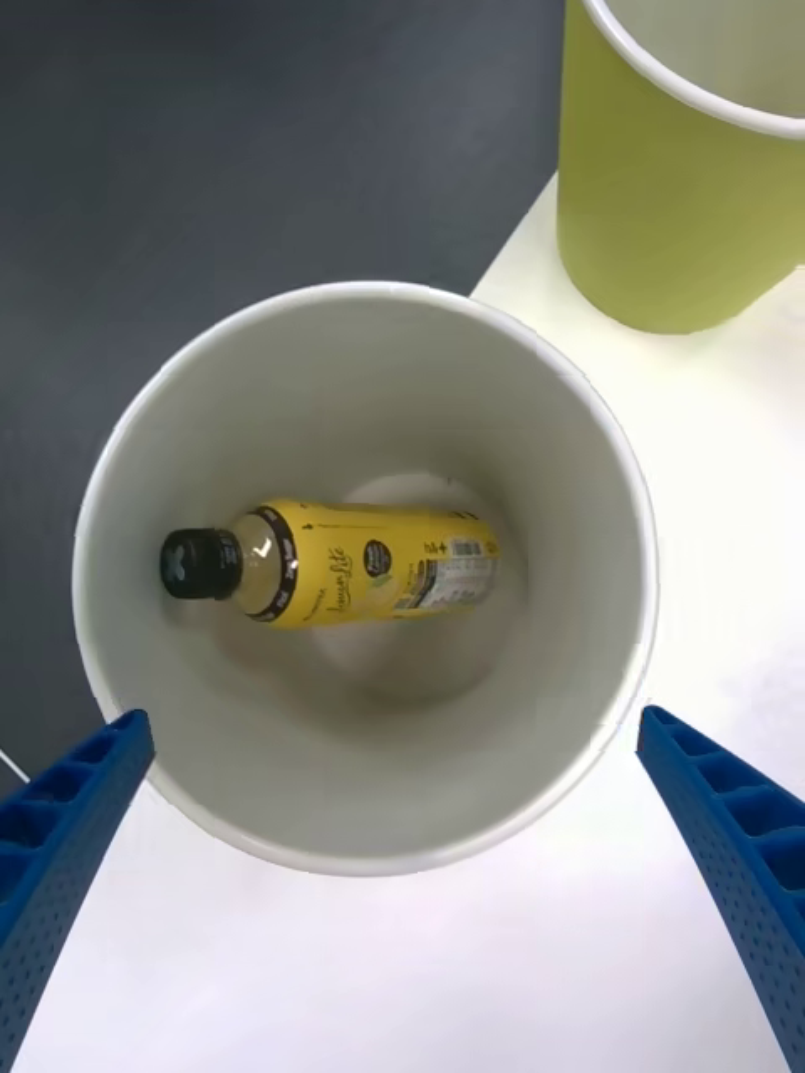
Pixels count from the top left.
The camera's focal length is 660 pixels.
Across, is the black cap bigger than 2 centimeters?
Yes.
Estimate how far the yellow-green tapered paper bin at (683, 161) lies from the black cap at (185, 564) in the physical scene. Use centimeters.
26.2 centimeters.
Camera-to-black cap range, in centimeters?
26.3 centimeters.
